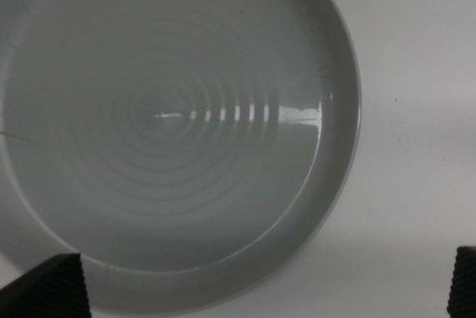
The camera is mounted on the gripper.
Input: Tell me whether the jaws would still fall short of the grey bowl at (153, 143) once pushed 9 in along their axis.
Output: no
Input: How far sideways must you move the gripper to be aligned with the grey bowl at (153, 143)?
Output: Just about 5.5 cm left.
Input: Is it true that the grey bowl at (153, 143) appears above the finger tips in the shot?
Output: Yes.
